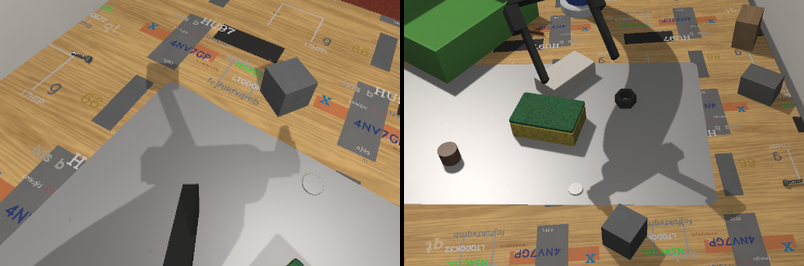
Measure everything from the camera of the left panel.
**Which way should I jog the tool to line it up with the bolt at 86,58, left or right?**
Pretty sure it's left.

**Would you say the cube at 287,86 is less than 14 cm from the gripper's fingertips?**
no

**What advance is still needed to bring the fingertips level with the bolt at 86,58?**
Looks like 253 mm.

